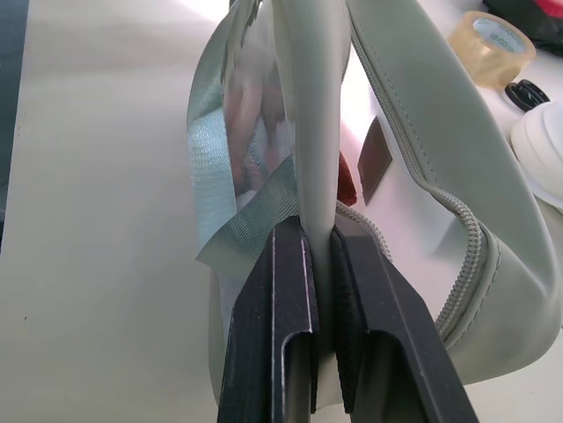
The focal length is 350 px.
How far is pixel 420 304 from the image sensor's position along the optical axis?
0.200 feet

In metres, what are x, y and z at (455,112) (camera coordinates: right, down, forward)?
(0.061, -0.034, 0.120)

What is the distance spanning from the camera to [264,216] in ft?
0.34

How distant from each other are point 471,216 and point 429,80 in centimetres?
5.8

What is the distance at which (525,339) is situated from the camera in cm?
8.9

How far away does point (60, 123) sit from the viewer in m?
0.26

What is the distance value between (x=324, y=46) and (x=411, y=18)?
0.233 ft

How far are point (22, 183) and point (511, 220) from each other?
0.27m

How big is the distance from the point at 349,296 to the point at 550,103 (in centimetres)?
42.0

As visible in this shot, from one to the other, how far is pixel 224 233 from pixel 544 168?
35.5 cm

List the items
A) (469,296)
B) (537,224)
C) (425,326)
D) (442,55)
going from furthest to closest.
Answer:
(442,55), (537,224), (469,296), (425,326)

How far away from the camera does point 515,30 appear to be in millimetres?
447

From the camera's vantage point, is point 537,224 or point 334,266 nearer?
point 334,266

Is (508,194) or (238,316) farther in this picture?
(508,194)

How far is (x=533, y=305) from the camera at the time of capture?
0.09 meters

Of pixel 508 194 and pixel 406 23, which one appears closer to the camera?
pixel 508 194

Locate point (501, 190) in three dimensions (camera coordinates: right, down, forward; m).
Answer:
(0.070, -0.007, 0.108)

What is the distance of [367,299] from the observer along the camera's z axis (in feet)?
0.20

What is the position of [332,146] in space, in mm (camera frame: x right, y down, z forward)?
(13, -16, 84)

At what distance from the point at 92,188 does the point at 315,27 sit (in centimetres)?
20.0

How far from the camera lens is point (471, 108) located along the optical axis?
11.9 cm

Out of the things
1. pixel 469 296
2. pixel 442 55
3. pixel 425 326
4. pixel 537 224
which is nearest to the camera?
pixel 425 326

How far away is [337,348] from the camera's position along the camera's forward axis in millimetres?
70
